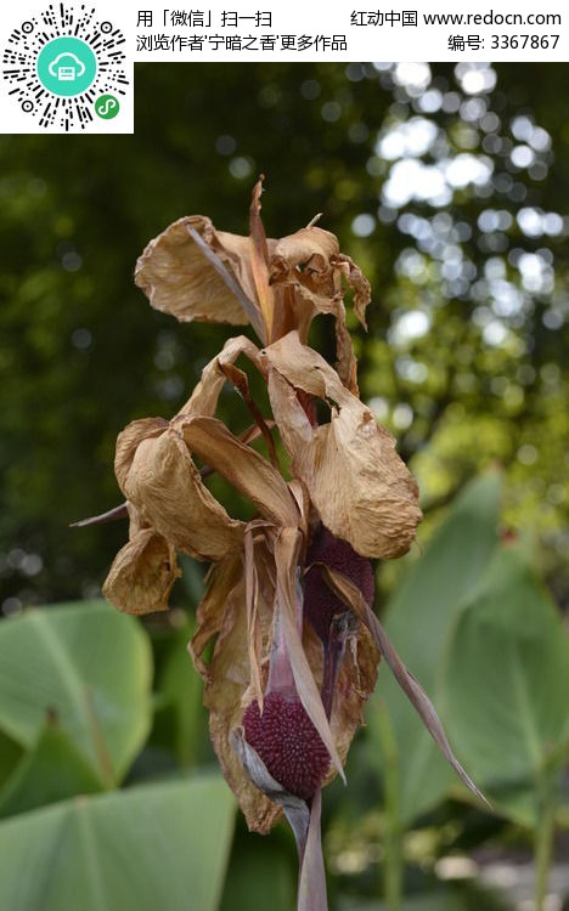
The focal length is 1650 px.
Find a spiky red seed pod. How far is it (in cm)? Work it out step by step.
Location: (319, 587)
Endpoints: (320, 637), (341, 538)
Size in pixels = sqrt((341 - 320)**2 + (637 - 538)**2) = 101 px
Real size ~ 2.6 cm
Depth = focal length * real size / size in pixels = 1650 * 2.6 / 101 = 42.5 cm
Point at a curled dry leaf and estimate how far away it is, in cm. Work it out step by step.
Location: (231, 707)
Endpoints: (241, 573), (251, 829)
Size in pixels = sqrt((251 - 241)**2 + (829 - 573)**2) = 256 px
Real size ~ 6.9 cm
Depth = focal length * real size / size in pixels = 1650 * 6.9 / 256 = 44.5 cm
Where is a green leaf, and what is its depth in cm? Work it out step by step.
Location: (429, 643)
Endpoints: (400, 820), (471, 482)
Size in pixels = sqrt((471 - 400)**2 + (820 - 482)**2) = 345 px
Real size ~ 36.0 cm
Depth = focal length * real size / size in pixels = 1650 * 36.0 / 345 = 172.2 cm
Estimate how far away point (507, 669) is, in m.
1.488
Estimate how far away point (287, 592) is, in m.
0.407
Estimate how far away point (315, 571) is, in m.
0.422
